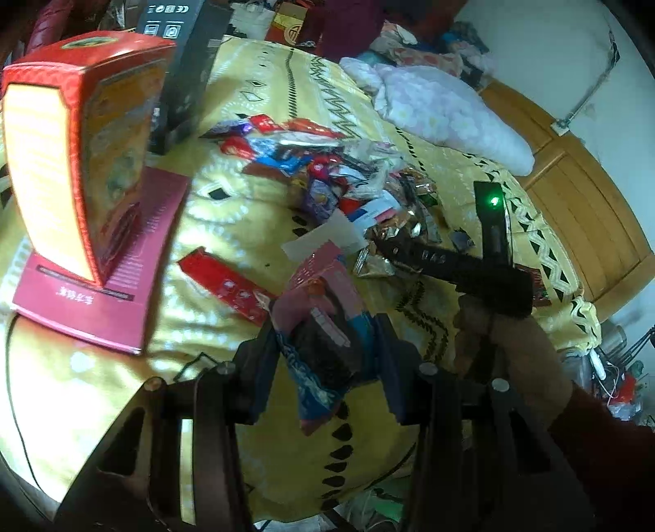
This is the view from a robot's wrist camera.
the spot at pixel (261, 350) depth estimate (centimetres) = 8.7
the yellow bedspread at pixel (229, 213) depth estimate (centimetres) = 23.7
the flat magenta box at pixel (129, 310) depth estimate (centimetres) = 13.2
the black carton at pixel (184, 70) depth estimate (centimetres) = 17.6
the long red wrapper at pixel (223, 282) depth estimate (centimetres) = 19.0
the spot at pixel (136, 110) depth estimate (centimetres) = 8.3
the spot at pixel (361, 420) depth estimate (centimetres) = 16.9
range the black carton at pixel (184, 70) to the flat magenta box at pixel (129, 310) (centimetres) = 23.8
